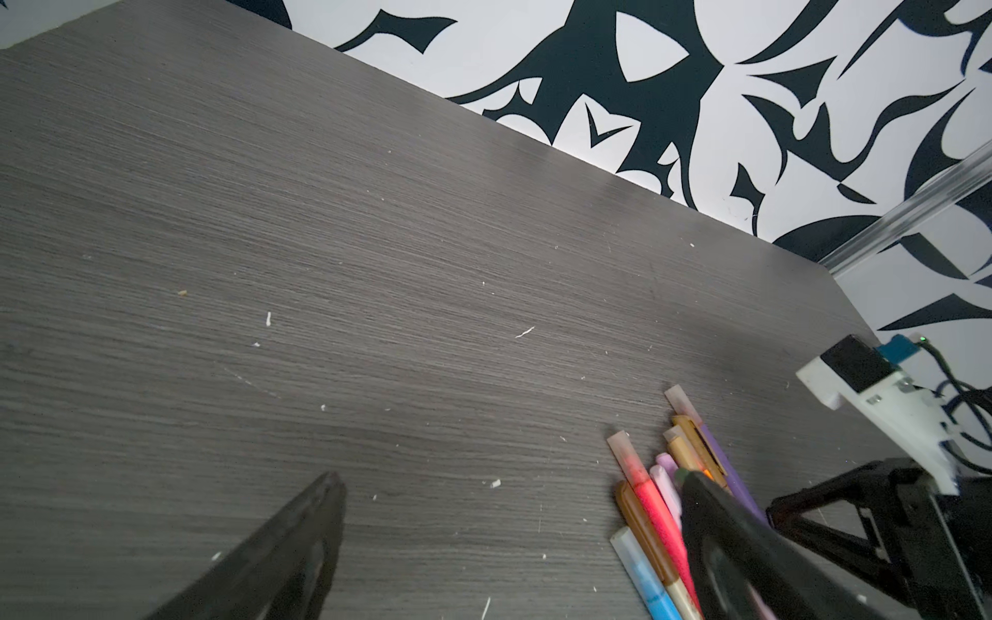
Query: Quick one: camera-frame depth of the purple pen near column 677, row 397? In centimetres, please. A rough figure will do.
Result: 32 centimetres
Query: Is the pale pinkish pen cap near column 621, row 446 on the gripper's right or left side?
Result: right
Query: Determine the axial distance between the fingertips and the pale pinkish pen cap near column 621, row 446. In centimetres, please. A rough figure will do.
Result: 13 centimetres
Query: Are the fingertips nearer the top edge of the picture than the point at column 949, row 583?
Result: yes
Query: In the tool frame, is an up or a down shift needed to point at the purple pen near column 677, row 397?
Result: down
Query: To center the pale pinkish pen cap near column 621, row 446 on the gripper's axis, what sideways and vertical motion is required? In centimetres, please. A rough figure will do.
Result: 9 centimetres to the right, 13 centimetres down
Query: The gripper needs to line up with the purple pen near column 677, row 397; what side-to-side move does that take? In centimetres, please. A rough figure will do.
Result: 16 centimetres to the right
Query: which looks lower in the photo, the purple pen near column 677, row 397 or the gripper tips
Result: the gripper tips
